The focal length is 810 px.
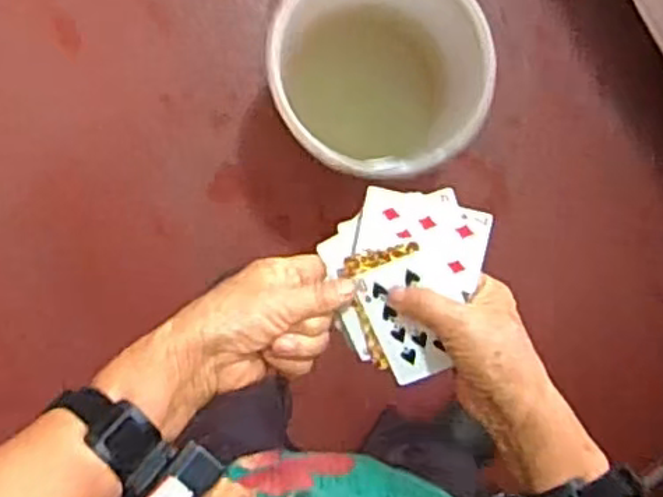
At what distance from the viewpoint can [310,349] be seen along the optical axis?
0.556 metres

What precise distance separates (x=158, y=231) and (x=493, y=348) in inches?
36.36

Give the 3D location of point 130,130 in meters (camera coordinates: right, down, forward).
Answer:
(-0.331, -0.195, 1.354)

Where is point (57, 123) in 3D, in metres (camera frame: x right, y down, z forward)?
(-0.447, -0.205, 1.347)

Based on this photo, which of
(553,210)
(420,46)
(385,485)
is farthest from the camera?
(553,210)

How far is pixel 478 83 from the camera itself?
3.543ft

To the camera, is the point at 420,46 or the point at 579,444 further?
the point at 420,46

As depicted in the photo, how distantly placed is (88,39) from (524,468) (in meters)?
1.082

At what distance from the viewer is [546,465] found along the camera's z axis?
0.509 meters

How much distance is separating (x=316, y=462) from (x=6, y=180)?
0.969 meters

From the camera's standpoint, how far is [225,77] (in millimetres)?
1373

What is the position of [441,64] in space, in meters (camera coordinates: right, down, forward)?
(0.153, -0.253, 1.109)

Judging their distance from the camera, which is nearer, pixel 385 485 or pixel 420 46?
pixel 385 485

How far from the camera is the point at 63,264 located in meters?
1.338

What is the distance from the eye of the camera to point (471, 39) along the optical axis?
1.069 metres

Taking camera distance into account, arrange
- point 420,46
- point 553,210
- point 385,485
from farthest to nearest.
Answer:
point 553,210 > point 420,46 > point 385,485

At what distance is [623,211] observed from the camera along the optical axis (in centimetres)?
147.7

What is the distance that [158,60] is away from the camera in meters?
1.348

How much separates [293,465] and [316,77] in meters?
0.732

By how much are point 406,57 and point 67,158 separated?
0.592m

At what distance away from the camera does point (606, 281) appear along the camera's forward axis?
1.518 meters

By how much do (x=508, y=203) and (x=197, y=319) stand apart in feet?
3.697
